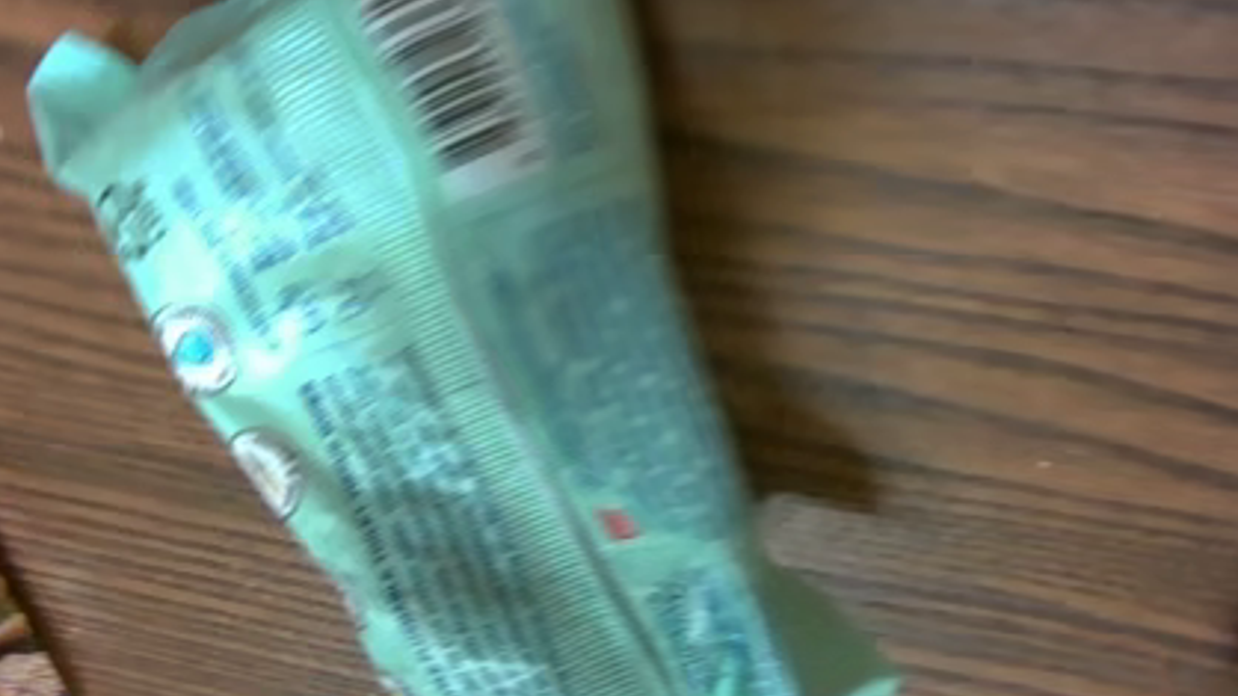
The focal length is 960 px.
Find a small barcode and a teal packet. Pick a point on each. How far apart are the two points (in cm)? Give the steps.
Small barcode: at (430, 19), depth ≈ 10.3 cm
Teal packet: at (365, 161), depth ≈ 10.8 cm
Gap in the image plane ≈ 1.6 cm
Depth gap = 10.8 - 10.3 = 0.5 cm
Straight-line distance = √(gap in the image plane² + depth gap²) = √(1.6² + 0.5²) = 1.7 cm
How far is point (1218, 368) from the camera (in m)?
0.130
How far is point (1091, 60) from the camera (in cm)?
11.6
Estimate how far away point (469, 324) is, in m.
0.112
